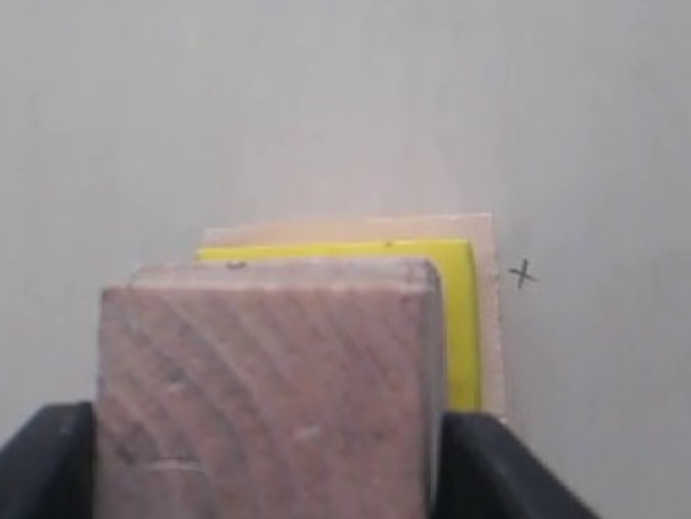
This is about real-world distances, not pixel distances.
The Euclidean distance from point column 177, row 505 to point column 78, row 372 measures 0.260 metres.
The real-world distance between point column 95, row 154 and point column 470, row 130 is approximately 0.136 metres.
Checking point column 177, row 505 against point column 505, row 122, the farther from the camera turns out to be point column 505, row 122.
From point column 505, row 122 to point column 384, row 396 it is 0.252 metres.
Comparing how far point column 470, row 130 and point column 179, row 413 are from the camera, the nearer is point column 179, row 413.
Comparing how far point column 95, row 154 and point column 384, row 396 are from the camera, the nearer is point column 384, row 396.
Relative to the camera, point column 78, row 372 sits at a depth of 0.359 metres.
